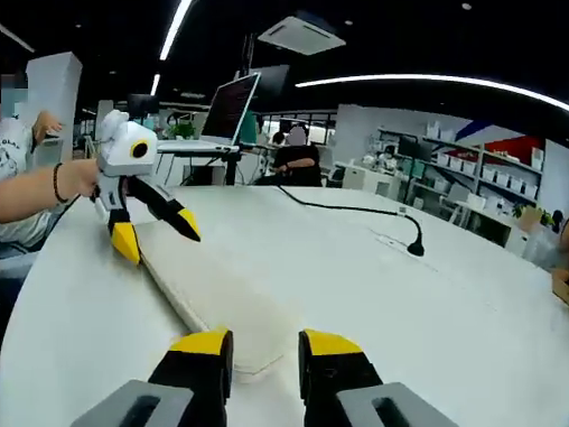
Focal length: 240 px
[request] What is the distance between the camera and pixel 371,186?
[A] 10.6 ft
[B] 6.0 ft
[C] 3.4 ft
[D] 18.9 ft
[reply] A
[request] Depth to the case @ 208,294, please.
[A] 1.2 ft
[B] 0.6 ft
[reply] B
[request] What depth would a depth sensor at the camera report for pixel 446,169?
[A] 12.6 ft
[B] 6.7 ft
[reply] A
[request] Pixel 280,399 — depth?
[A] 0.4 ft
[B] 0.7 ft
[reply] A
